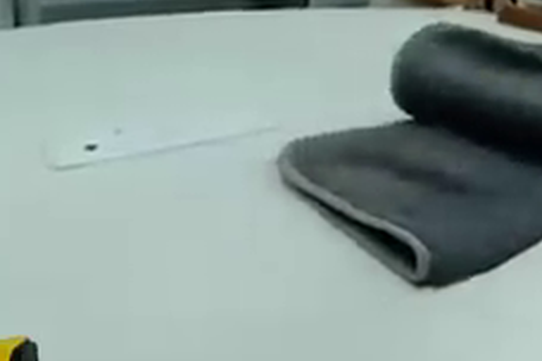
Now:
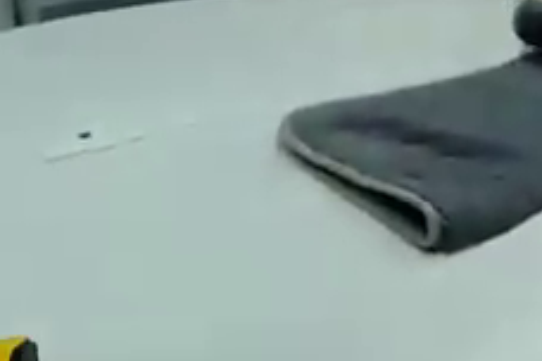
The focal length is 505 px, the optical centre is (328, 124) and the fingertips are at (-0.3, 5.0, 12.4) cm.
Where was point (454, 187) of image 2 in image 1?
[443, 225]
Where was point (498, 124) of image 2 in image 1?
[487, 165]
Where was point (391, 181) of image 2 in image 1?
[383, 217]
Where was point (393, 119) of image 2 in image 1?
[389, 155]
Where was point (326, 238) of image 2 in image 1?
[320, 266]
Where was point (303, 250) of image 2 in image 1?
[297, 276]
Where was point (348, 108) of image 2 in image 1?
[346, 141]
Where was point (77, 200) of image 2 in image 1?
[79, 208]
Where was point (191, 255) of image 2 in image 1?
[190, 272]
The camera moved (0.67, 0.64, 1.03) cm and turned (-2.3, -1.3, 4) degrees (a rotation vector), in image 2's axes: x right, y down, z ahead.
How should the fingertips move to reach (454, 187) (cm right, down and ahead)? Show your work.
In image 1: (443, 225)
Lens distortion: small
Corrected for the turn = (443, 225) rotated by (2.3, 1.3, -4) degrees = (460, 196)
Shift in y = 196 - 187 = 9 px, too small to triangulate
Depth ≈ 23.8 cm
Right of the camera ≈ 6.1 cm
Down from the camera ≈ 3.1 cm
Offset = (right, down, depth) - fingertips = (6.1, 3.1, 23.8) - (-0.3, 5.0, 12.4) = (6.4, -1.9, 11.4) cm
Would closing now pinch that exact spot? no
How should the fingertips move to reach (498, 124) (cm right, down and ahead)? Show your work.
In image 1: (487, 165)
Lens distortion: small
Corrected for the turn = (487, 165) rotated by (2.3, 1.3, -4) degrees = (501, 133)
Shift in y = 133 - 124 = 9 px, too small to triangulate
Depth ≈ 32.0 cm
Right of the camera ≈ 11.2 cm
Down from the camera ≈ 0.0 cm
Offset = (right, down, depth) - fingertips = (11.2, 0.0, 32.0) - (-0.3, 5.0, 12.4) = (11.5, -5.0, 19.6) cm
Would closing now pinch that exact spot? no
